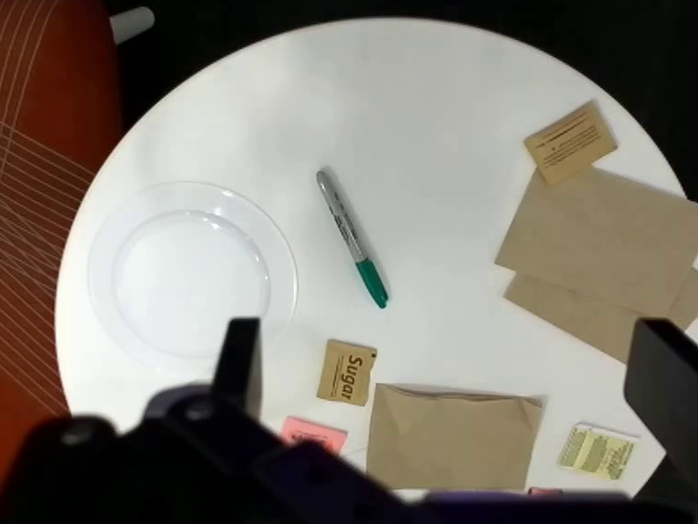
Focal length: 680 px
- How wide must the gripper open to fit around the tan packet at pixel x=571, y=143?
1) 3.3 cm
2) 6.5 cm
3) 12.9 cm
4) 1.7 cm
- 2
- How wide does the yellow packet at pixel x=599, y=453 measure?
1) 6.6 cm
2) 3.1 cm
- 1
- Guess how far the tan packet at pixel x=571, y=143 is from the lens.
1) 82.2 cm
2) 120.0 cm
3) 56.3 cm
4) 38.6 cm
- 3
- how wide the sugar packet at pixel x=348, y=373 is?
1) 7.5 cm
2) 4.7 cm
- 2
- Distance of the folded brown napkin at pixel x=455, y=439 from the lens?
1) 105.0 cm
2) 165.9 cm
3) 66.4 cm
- 3
